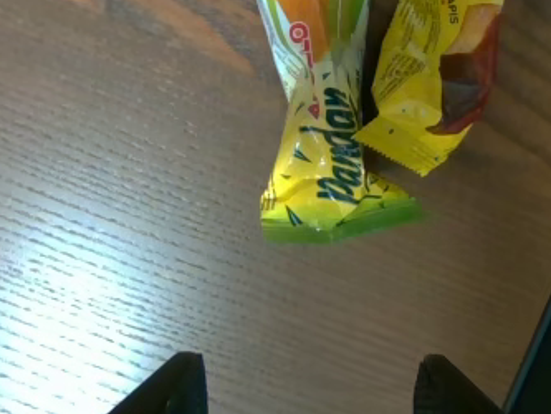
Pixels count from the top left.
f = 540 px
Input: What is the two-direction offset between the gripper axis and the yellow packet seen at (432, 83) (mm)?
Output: 43 mm right, 25 mm up
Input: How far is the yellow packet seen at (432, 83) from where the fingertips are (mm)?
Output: 119 mm
